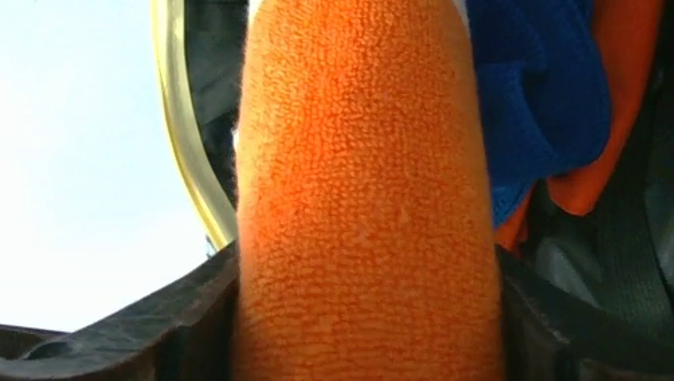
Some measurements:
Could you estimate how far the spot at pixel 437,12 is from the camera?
113 mm, roughly.

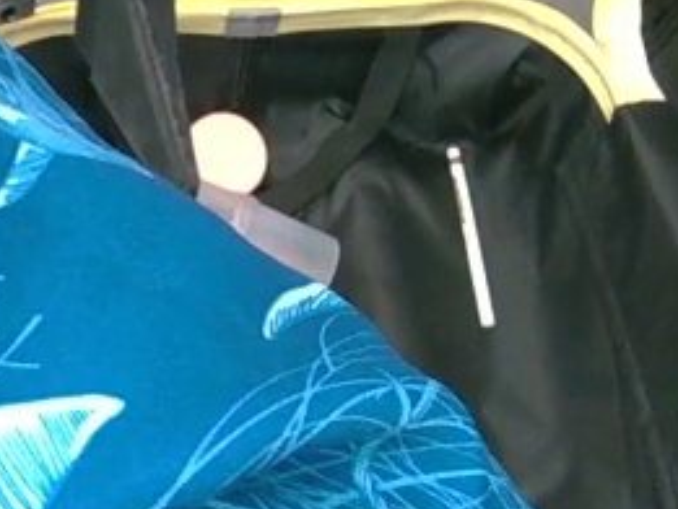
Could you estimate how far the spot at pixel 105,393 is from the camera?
95 mm, roughly.

